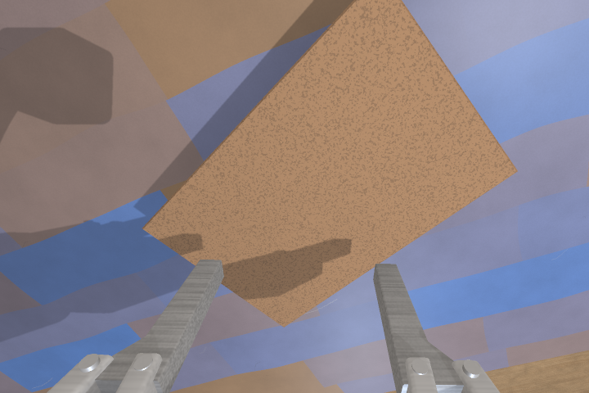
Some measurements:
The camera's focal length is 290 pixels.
Question: Compared with the jaws, is the box at (335, 166) on the left or the right?
Answer: The answer is right.

Question: Compute the distance along the gripper's forward axis from the finger tips to the box at (335, 166).
Answer: Looks like 2.9 centimetres.

Question: how far is point (29, 289) off the gripper centerline, left or right?
Answer: Best guess: 23.2 centimetres to the left.

Question: Teleop check — nudging the hand 10 centimetres forward, would it still be short of point (29, 289)?
Answer: no

Question: Align with point (420, 131): left or right?
Answer: Point (420, 131)? right.

Question: the move, not forward, that aims the claw at point (352, 83)?
Answer: Needs 2.4 centimetres to the right and 7.6 centimetres up to point at point (352, 83).

Question: My camera shows the box at (335, 166); should I move up or down in this frame to point straight at it?
Answer: Up, in its own frame.

Question: Let me know the depth of point (420, 131).
Answer: Maybe 13.0 centimetres.

